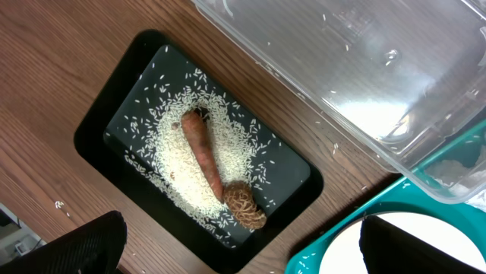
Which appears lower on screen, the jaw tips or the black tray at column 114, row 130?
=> In the picture, the jaw tips appear lower than the black tray at column 114, row 130.
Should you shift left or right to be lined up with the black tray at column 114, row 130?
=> The black tray at column 114, row 130 lies to the gripper's left.
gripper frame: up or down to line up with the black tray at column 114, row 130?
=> To aim directly at the black tray at column 114, row 130, the end effector must shift, in its own frame, down.
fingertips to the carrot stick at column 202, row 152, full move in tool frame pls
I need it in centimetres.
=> In the gripper frame, the offset from the fingertips to the carrot stick at column 202, row 152 is 5.0 cm left, 7.7 cm down and 19.3 cm forward.
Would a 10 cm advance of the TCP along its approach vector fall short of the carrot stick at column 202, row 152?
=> yes
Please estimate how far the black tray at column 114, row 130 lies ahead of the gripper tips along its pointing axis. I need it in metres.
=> The remaining forward travel before the fingers are even with the black tray at column 114, row 130 is 0.239 m.
